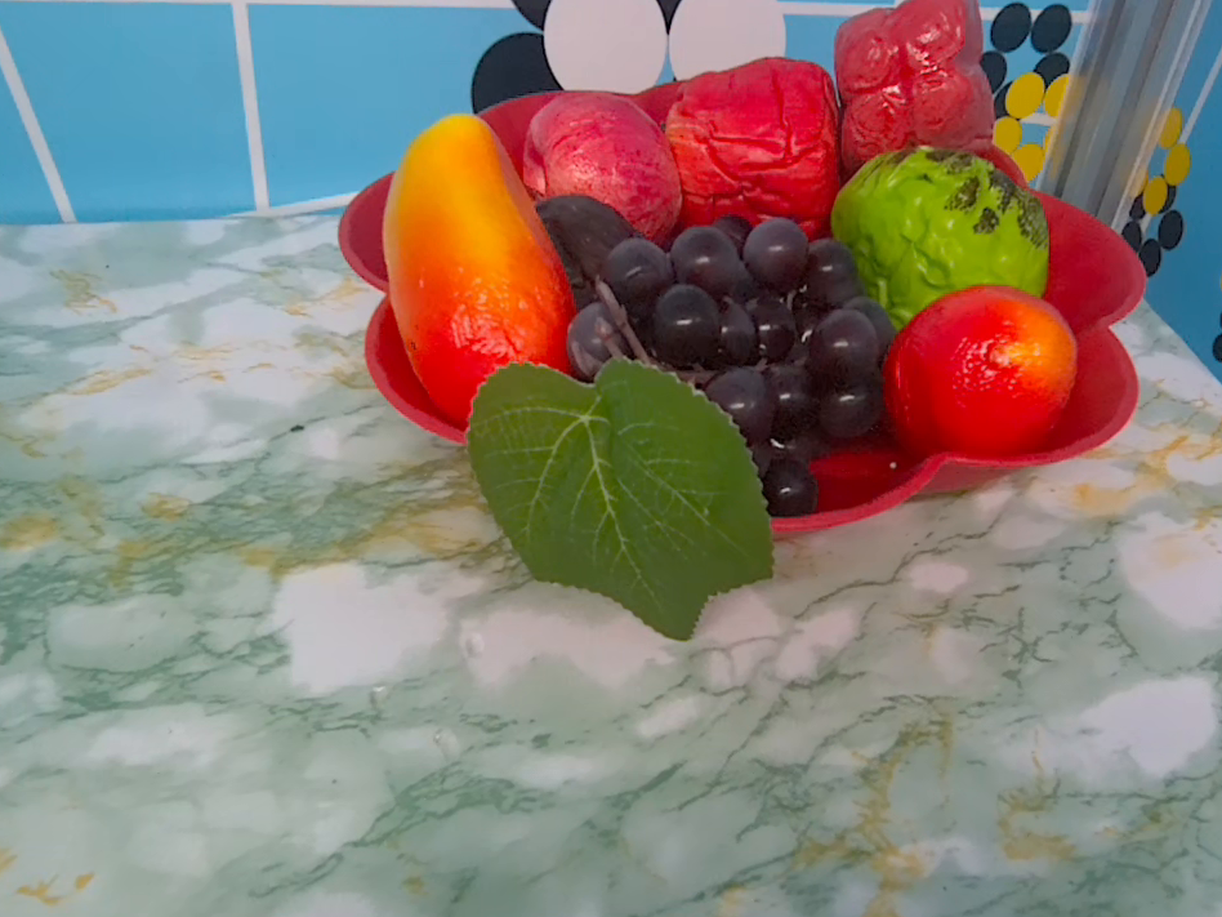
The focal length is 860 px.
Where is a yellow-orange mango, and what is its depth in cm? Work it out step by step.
Position in the image: (468, 262)
Opposite edges: (388, 301), (544, 228)
Size in the image = sqrt((544 - 388)^2 + (301 - 228)^2) = 172 px
True size ≈ 4.3 cm
Depth = focal length * true size / size in the image = 860 * 4.3 / 172 = 21.5 cm
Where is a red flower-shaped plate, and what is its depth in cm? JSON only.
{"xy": [1102, 408], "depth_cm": 23.3}
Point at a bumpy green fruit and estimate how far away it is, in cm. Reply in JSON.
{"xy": [944, 226], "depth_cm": 26.0}
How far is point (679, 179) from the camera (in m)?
0.32
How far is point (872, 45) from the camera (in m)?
0.29
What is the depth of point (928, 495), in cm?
27.6
